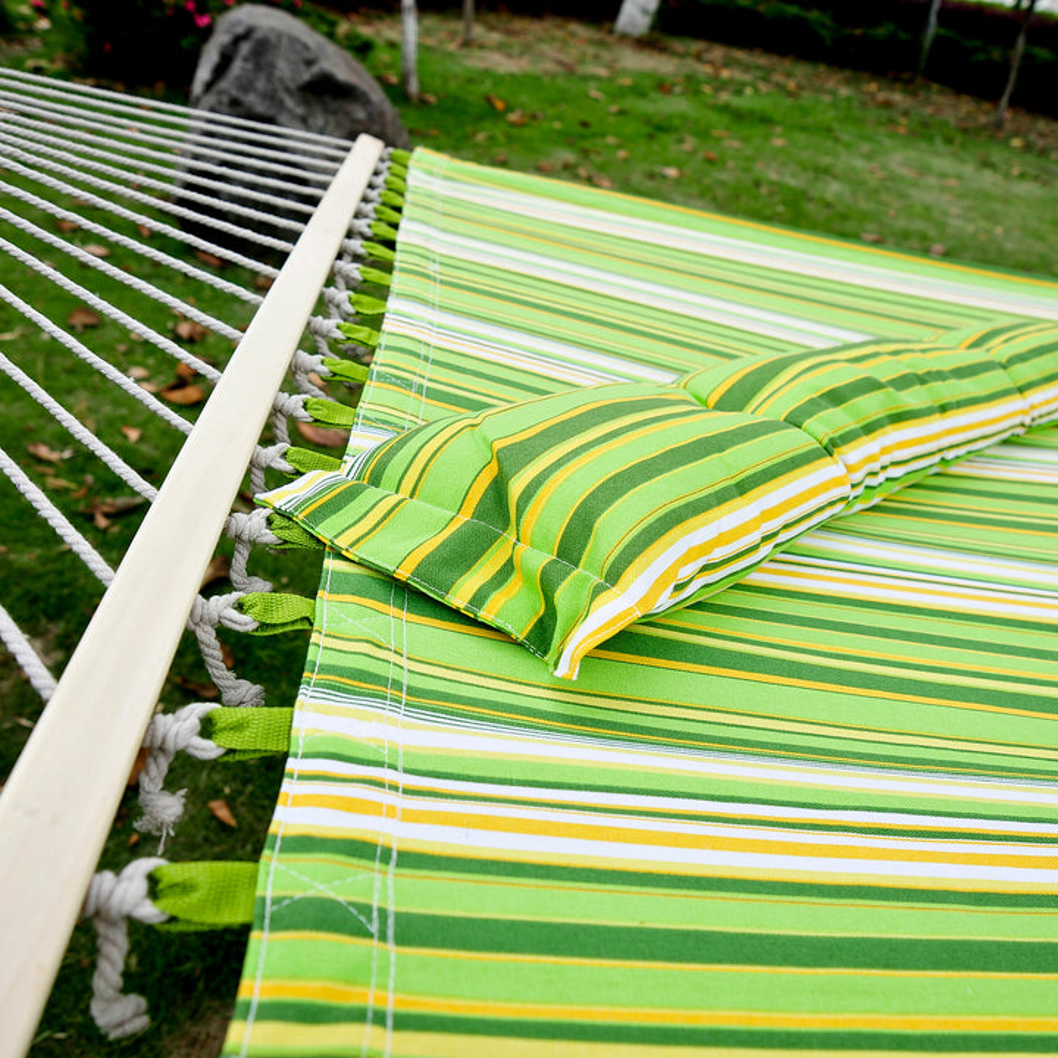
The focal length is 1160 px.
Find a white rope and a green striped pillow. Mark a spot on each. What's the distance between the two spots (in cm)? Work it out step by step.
White rope: at (113, 944), depth ≈ 73.1 cm
Green striped pillow: at (661, 478), depth ≈ 102.3 cm
Offset across the image ≈ 48.7 cm
Depth offset = 102.3 − 73.1 = 29.2 cm
Straight-line distance = √(offset across the image² + depth offset²) = √(48.7² + 29.2²) = 56.8 cm
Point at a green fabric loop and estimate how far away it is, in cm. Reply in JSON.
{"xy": [204, 892], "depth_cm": 75.2}
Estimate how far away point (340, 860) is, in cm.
77.4
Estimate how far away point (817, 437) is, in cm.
120.9
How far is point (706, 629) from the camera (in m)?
1.056
